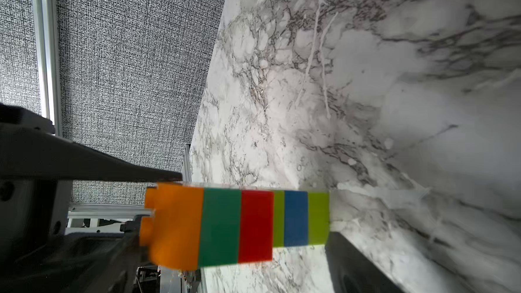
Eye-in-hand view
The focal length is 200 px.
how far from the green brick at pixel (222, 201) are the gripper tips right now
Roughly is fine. 0.02 m
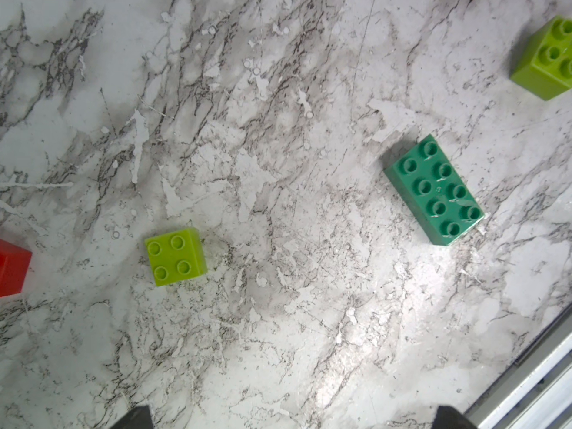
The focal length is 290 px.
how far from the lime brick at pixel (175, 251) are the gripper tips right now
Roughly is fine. 0.13 m
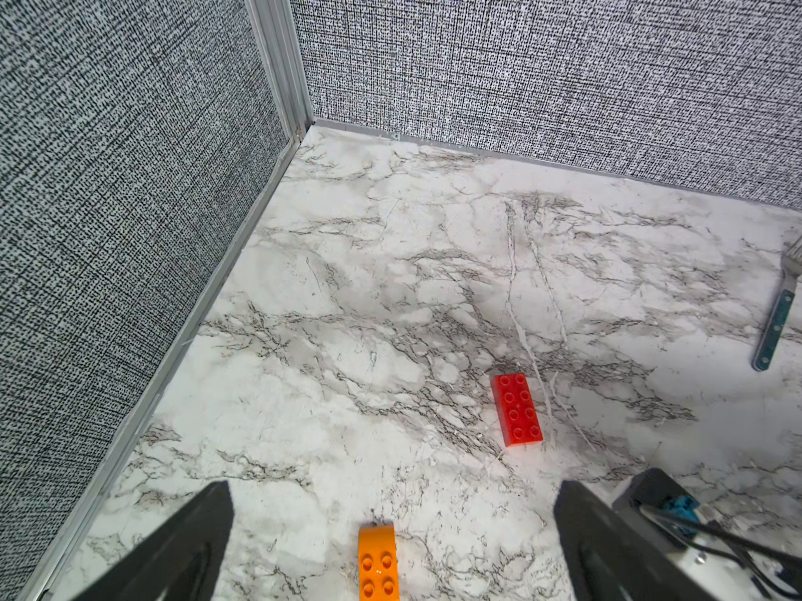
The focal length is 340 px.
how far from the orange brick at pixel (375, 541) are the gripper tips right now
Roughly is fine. 0.23 m
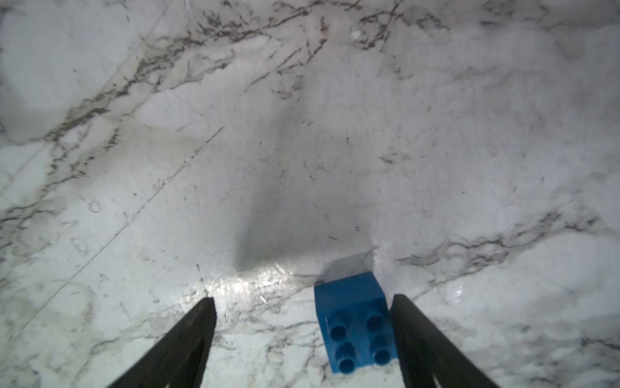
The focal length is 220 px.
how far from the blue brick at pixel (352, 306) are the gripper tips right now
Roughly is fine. 0.02 m
